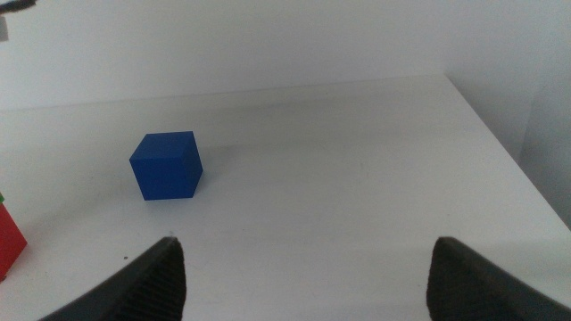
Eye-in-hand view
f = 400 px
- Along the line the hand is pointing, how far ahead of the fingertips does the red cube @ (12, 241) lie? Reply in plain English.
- Estimated 211 millimeters.
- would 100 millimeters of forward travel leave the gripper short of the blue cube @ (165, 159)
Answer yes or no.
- yes
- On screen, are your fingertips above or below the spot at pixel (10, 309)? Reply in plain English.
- In the 2D image, the fingertips are above the spot at pixel (10, 309).
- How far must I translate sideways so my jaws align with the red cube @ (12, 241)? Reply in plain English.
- Maybe 250 millimeters left.
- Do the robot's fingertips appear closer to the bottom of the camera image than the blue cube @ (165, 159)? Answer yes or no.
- Yes.
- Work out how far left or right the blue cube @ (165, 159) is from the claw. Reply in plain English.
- Close to 124 millimeters left.
